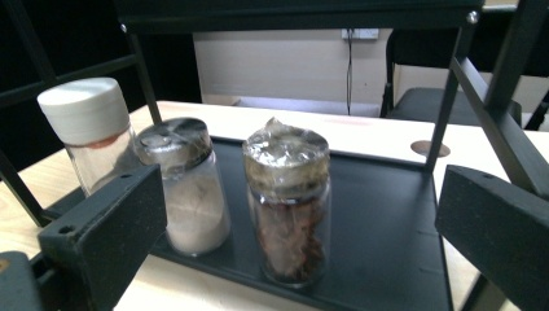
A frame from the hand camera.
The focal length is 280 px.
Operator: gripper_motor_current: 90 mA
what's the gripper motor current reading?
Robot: The gripper motor current is 90 mA.
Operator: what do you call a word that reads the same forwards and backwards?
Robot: A palindrome
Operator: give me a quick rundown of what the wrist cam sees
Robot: Three jars stand on a black metal rack on a light wood-look table, two of them with plastic wrap over their tops. Dark gripper fingers show on both sides of the frame. Behind the table there's a dark chair and a pale wall with a cable hanging down it.
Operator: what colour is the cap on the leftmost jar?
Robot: White
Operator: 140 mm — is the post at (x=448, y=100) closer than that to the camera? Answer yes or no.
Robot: No.
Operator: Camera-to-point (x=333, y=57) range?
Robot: 1531 mm.
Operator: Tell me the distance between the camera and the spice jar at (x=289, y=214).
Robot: 194 mm.
